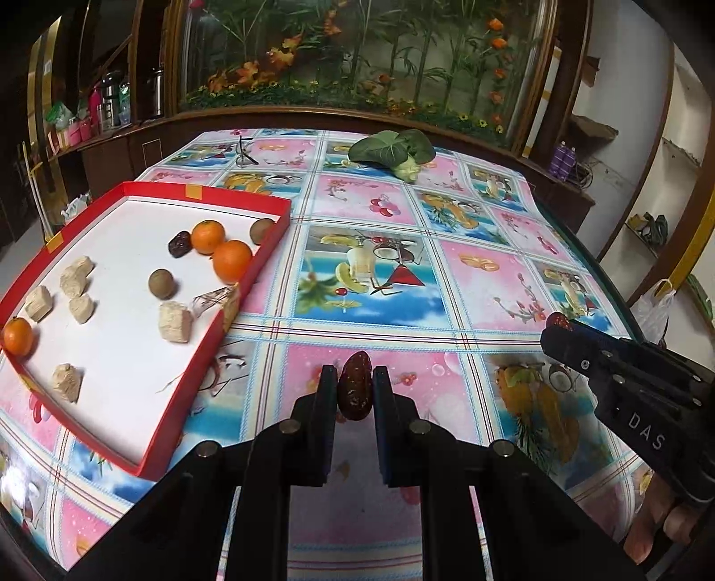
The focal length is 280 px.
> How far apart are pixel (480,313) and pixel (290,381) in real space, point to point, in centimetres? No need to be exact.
17 cm
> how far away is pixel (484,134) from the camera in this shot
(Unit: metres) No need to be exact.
1.06 m
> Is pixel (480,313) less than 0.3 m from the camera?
yep
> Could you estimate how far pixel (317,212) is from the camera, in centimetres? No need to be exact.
29 cm
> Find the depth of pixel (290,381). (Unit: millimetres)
156 mm
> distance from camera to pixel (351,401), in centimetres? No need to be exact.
11 cm
